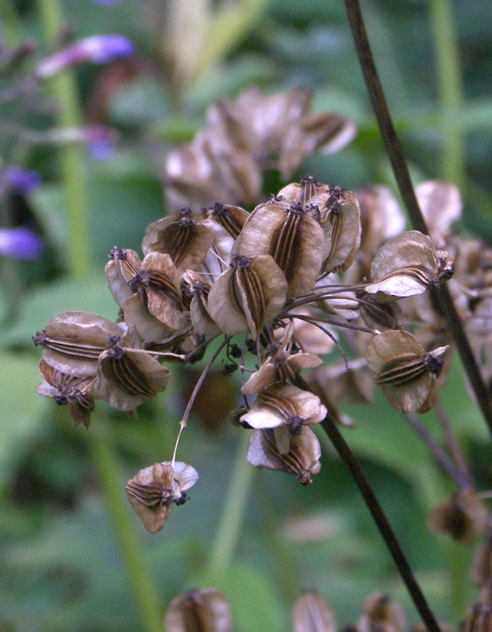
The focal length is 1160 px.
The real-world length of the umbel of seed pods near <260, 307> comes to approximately 3.2 cm.
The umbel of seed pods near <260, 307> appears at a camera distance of 8.5 cm.
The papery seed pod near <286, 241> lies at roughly 8.6 cm from the camera.
